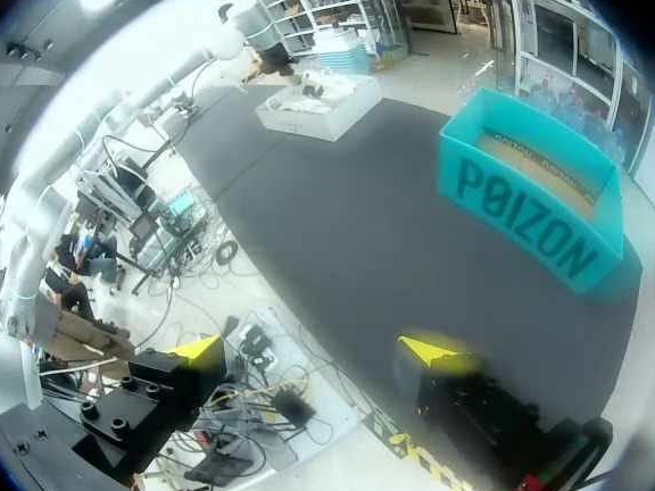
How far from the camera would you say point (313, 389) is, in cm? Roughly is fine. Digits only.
95
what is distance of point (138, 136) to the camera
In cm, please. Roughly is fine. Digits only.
321
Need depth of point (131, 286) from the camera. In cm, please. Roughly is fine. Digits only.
198
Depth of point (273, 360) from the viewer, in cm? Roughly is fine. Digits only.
104
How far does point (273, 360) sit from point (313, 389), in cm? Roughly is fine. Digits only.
24
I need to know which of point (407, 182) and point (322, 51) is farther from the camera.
point (322, 51)
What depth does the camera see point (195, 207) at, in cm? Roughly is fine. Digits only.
199
